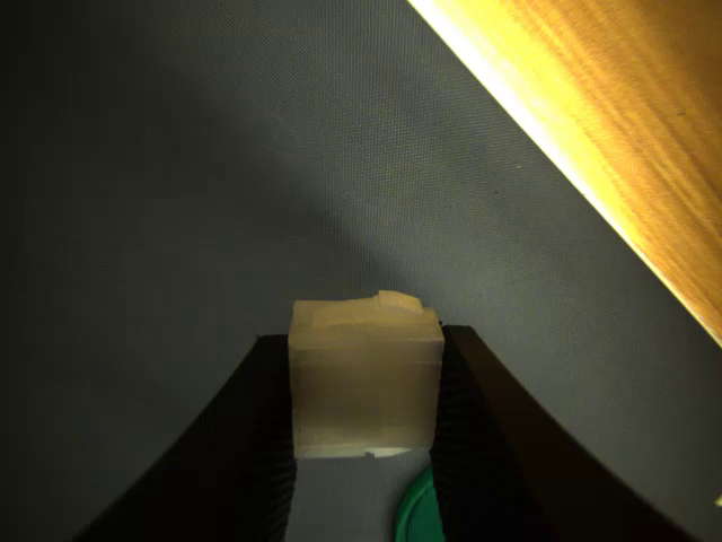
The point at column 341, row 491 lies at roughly 22.3 cm from the camera.
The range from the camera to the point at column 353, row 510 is 22.6 cm.
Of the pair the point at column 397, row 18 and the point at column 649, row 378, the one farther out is the point at column 649, row 378.
